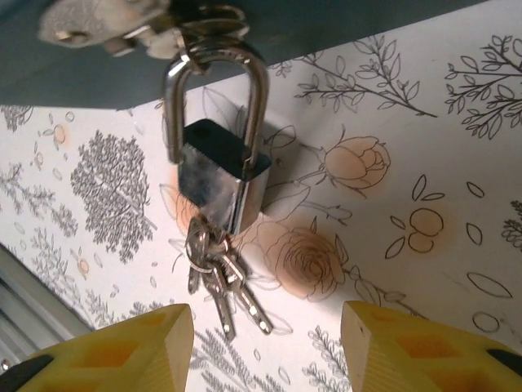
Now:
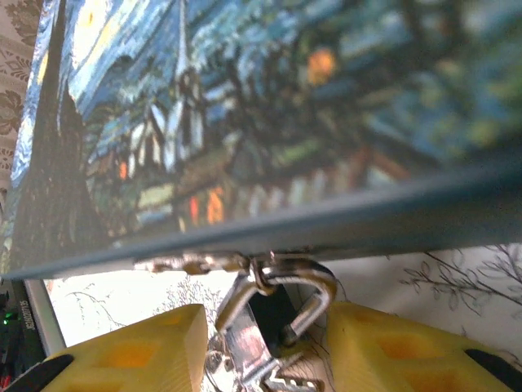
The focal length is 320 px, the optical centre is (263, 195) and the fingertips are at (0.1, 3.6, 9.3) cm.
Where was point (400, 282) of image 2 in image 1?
[295, 96]
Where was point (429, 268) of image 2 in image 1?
[318, 79]
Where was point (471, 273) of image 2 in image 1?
[351, 77]
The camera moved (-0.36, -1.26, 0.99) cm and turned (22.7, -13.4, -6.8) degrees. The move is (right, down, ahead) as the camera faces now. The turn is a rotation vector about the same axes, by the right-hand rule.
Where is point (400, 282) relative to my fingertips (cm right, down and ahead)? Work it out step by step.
Same point in image 1: (295, 96)
Lens distortion: small
Without the rotation = (295, 96) rotated by (-22.7, 13.4, 6.8) degrees = (376, 234)
Parallax in y = 234 - 282 = -48 px
Pixels from centre = 234 - 195 = 39 px
Depth = (focal length * move down - pixels from centre * move ahead) / parallax = (320 * (-1.26) - 39 * 0.99) / (-48) = (-403.2 - 38.61) / (-48) = -441.81 / (-48) = 9.2 cm
Right of the camera = (x - centre x) * depth / focal length = (400 - 263) * 9.2 / 320 = 3.9 cm
Down from the camera = (y - centre y) * depth / focal length = (282 - 195) * 9.2 / 320 = 2.5 cm
Offset = (right, down, depth) - fingertips = (3.9, 2.5, 9.2) - (0.1, 3.6, 9.3) = (3.8, -1.1, -0.1) cm
Between the fingers? maybe
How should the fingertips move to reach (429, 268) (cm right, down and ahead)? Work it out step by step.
Same point in image 1: (318, 79)
Lens distortion: small
Without the rotation = (318, 79) rotated by (-22.7, 13.4, 6.8) degrees = (401, 219)
Parallax in y = 219 - 268 = -49 px
Pixels from centre = 219 - 195 = 24 px
Depth = (focal length * move down - pixels from centre * move ahead) / parallax = (320 * (-1.26) - 24 * 0.99) / (-49) = (-403.2 - 23.76) / (-49) = -426.96 / (-49) = 8.7 cm
Right of the camera = (x - centre x) * depth / focal length = (429 - 263) * 8.7 / 320 = 4.5 cm
Down from the camera = (y - centre y) * depth / focal length = (268 - 195) * 8.7 / 320 = 2.0 cm
Offset = (right, down, depth) - fingertips = (4.5, 2.0, 8.7) - (0.1, 3.6, 9.3) = (4.4, -1.6, -0.6) cm
Between the fingers? maybe
